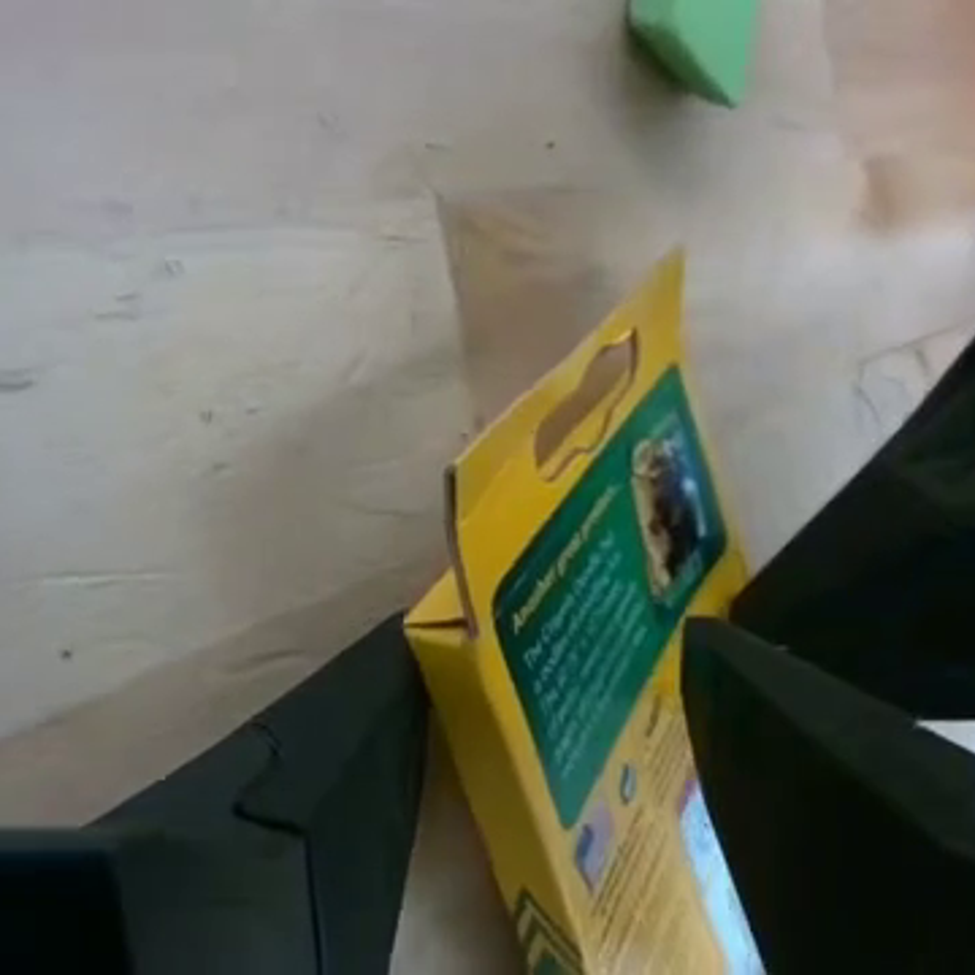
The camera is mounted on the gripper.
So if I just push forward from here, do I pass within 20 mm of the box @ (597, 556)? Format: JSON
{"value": true}
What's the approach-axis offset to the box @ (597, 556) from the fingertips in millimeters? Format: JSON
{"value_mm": 13}
